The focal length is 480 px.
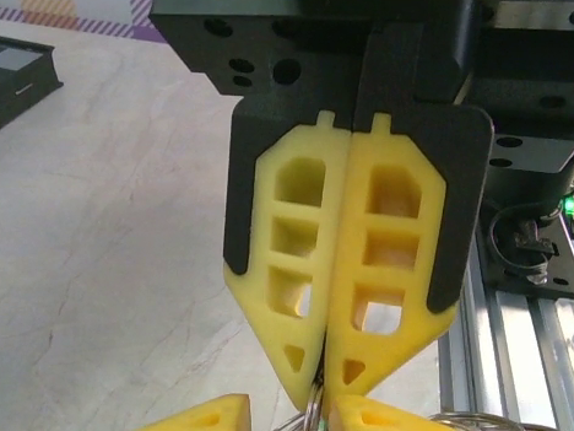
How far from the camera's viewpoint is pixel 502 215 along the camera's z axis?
1.224ft

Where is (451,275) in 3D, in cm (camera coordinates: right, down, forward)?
(3.2, 1.2, 9.1)

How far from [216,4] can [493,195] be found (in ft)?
1.080

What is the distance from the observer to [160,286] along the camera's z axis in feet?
1.064

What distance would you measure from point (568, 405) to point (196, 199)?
11.68 inches

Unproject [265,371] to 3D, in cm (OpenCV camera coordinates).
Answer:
(-1.3, 9.2, 28.1)

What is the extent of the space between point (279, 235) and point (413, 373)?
0.723 ft

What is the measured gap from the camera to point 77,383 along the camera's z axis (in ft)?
0.873

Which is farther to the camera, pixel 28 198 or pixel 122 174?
pixel 122 174

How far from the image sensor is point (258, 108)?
0.101m

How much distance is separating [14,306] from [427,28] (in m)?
0.306

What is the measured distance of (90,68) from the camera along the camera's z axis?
56.3 cm

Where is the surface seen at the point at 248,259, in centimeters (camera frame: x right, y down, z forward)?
(-0.8, 1.0, 10.4)

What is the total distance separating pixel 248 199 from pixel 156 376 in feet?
0.680

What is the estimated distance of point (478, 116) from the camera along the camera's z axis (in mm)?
88

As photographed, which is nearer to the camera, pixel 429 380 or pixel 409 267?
pixel 409 267

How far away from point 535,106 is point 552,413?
0.755ft

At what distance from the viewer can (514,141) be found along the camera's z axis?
128 mm

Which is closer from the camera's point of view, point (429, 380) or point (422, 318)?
point (422, 318)

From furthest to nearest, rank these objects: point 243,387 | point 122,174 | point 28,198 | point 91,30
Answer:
point 91,30 > point 122,174 > point 28,198 > point 243,387

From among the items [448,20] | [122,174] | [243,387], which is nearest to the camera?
[448,20]

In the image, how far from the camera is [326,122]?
9.7cm

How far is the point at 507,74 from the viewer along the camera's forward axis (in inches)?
4.30
